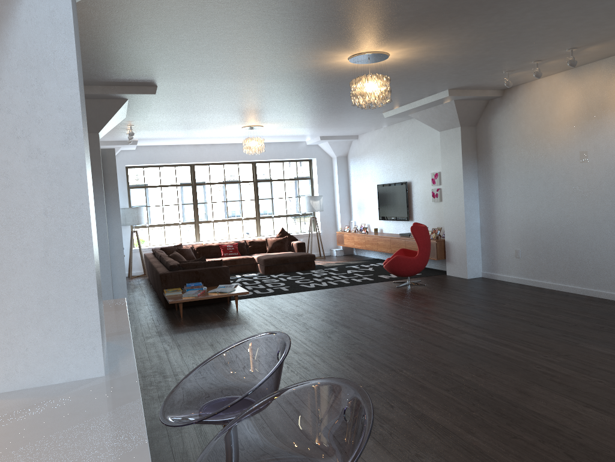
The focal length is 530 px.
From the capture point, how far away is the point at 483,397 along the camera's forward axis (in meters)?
3.86

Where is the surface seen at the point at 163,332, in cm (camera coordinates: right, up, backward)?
(-177, -124, -654)

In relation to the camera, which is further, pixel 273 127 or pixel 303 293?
pixel 273 127

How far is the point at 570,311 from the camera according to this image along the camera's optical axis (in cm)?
623

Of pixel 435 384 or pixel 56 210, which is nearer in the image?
pixel 56 210

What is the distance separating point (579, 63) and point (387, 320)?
159 inches

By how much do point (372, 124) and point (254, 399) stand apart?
32.8 feet

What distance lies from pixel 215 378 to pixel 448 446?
1.74 metres

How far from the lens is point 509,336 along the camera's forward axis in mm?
5376

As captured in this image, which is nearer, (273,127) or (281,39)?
(281,39)

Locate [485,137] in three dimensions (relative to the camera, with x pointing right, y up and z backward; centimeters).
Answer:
(291, 153, -871)

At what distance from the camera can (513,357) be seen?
4.71 meters

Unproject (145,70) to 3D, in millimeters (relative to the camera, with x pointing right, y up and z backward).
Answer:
(-1722, 1709, -5666)

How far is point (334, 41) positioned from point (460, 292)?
4380 millimetres

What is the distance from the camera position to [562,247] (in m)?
7.40

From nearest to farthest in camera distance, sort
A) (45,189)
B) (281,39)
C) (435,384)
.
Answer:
1. (45,189)
2. (435,384)
3. (281,39)

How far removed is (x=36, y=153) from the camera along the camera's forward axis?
6.64ft

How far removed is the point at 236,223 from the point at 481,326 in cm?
864

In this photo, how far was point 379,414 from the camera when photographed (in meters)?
3.69

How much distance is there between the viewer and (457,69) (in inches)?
260

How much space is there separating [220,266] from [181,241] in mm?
5017

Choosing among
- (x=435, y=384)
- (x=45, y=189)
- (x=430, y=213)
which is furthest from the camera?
(x=430, y=213)

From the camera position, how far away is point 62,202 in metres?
2.06
